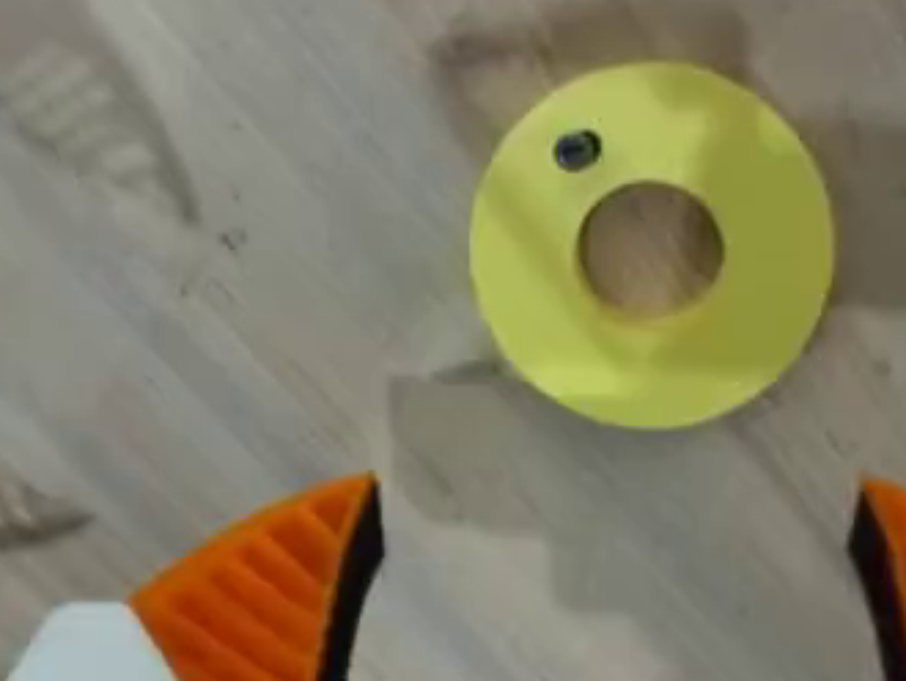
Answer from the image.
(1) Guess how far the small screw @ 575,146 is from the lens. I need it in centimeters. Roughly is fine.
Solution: 24 centimeters.
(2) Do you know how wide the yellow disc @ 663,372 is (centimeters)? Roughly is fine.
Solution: 9 centimeters.
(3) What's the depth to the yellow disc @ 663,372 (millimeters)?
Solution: 255 millimeters.
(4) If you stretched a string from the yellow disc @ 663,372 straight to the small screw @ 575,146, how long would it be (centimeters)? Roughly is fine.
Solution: 6 centimeters.
